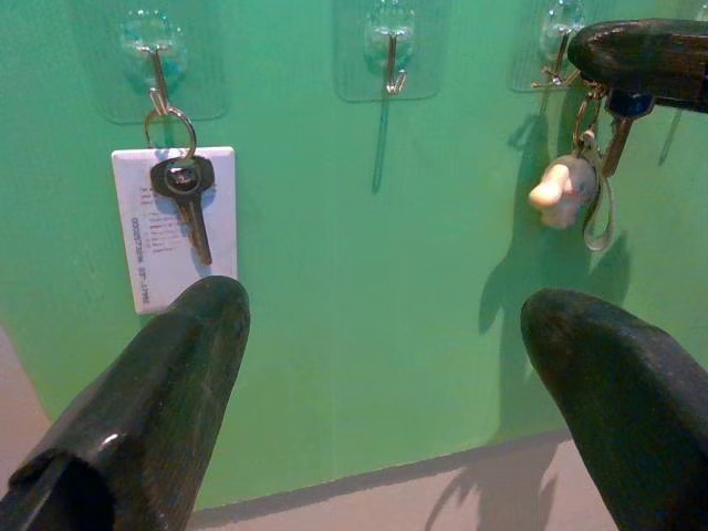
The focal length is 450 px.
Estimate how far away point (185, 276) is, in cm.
22.9
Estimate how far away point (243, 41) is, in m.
0.190
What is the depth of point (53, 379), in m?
0.256
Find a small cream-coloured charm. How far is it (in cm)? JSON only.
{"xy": [566, 188], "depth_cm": 24.2}
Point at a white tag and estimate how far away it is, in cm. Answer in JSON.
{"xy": [166, 266], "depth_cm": 22.3}
